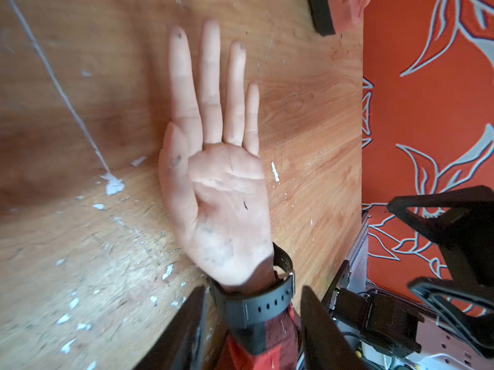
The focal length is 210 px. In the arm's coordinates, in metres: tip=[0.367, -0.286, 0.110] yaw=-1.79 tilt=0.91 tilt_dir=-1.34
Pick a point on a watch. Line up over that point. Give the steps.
Watch: at (244, 311)
Going straight down, the gripper lands at: (157, 241)
Offset right in the picture: about 0.035 m
Offset up in the picture: about -0.047 m
Picture right, in the arm's axes = (cos(yaw), sin(yaw)) = (cos(-1.79), sin(-1.79)) = (-0.217, -0.976)
Picture up, in the arm's axes = (-sin(yaw), cos(yaw)) = (0.976, -0.217)
Move = offset right * picture right + offset up * picture up = 0.035 * (-0.217, -0.976) + (-0.047) * (0.976, -0.217) = (-0.053, -0.024) m
Target = tip + move = (0.367, -0.286) + (-0.053, -0.024) = (0.314, -0.310) m
Length of the move = sqrt((-0.053)^2 + (-0.024)^2) = 0.058 m
Lined up already (within 0.02 m)? 0.058 >= 0.02, so no
